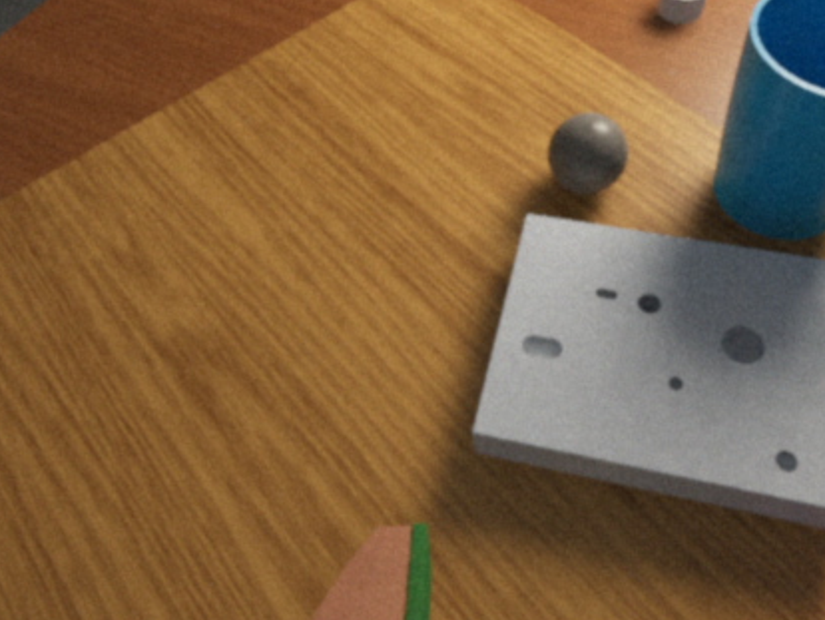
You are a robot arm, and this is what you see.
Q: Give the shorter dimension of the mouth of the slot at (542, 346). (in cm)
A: 1.0
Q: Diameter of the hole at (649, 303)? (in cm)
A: 1.0
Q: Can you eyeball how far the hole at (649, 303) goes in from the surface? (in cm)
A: 1.3
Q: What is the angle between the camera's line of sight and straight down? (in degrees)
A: 31
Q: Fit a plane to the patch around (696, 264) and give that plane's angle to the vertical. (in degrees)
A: 90
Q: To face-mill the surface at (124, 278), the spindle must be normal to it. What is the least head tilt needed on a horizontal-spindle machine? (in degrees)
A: 90
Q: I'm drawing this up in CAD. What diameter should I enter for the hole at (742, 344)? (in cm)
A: 1.8
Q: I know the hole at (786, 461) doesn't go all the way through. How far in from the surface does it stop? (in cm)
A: 0.5
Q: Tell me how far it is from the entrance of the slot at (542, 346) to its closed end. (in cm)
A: 0.4
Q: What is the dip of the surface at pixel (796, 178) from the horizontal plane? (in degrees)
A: 86
